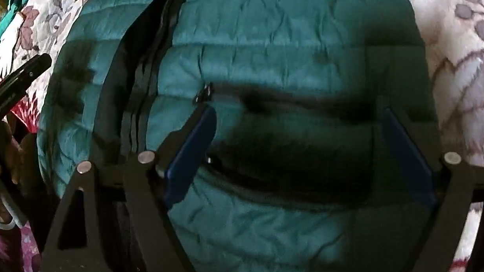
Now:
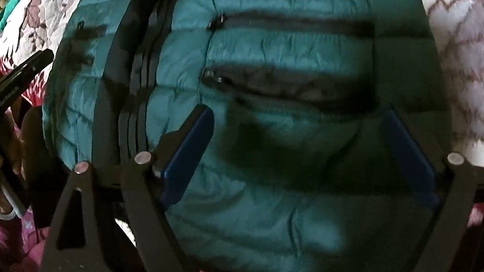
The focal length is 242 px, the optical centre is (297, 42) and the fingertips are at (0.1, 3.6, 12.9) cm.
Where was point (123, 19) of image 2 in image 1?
[110, 71]
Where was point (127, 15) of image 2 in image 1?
[113, 66]
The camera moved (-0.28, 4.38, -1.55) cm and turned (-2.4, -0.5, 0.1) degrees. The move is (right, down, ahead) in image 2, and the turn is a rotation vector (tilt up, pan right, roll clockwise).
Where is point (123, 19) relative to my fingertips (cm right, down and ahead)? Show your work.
Match in image 1: (110, 71)
Lens distortion: too large to triangulate
Depth by eye ≈ 18.9 cm
Right of the camera ≈ -16.9 cm
Down from the camera ≈ -2.2 cm
Offset = (right, down, depth) - fingertips = (-16.9, -2.2, 18.9) - (0.1, 3.6, 12.9) = (-17.0, -5.8, 6.0) cm
Would closing now pinch that exact spot? no
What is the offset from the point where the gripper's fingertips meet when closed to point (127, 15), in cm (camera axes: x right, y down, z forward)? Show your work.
Match in image 1: (113, 66)
Lens distortion: too large to triangulate
Depth by eye ≈ 19.2 cm
Right of the camera ≈ -16.6 cm
Down from the camera ≈ -2.6 cm
Offset = (right, down, depth) - fingertips = (-16.6, -2.6, 19.2) - (0.1, 3.6, 12.9) = (-16.7, -6.2, 6.3) cm
Would closing now pinch that exact spot? no
